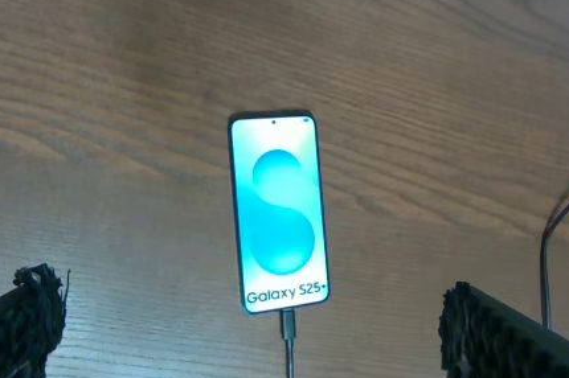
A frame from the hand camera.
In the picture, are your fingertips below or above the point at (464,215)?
Below
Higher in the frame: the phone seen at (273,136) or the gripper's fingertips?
The phone seen at (273,136)
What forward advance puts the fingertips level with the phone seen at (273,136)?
25.6 centimeters
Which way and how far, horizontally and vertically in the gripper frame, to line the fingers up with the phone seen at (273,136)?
Right by 1.7 centimeters, down by 6.8 centimeters
